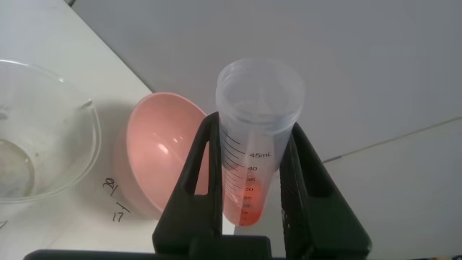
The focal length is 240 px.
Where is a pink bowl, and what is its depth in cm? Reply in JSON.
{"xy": [156, 137], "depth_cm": 29.6}
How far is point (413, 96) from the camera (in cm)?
30.0
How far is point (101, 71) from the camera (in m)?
0.293
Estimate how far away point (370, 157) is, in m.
0.374
